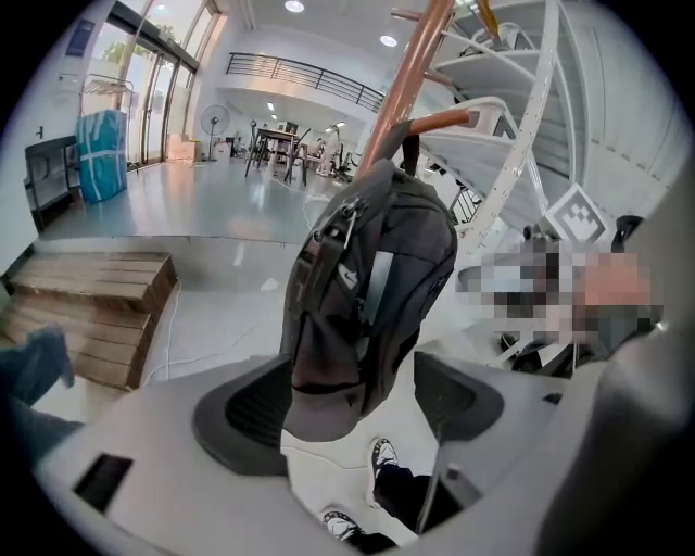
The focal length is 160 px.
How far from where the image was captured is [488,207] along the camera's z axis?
32.8 cm

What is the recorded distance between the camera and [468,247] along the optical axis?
1.291 feet

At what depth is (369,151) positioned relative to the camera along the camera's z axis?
0.172 m
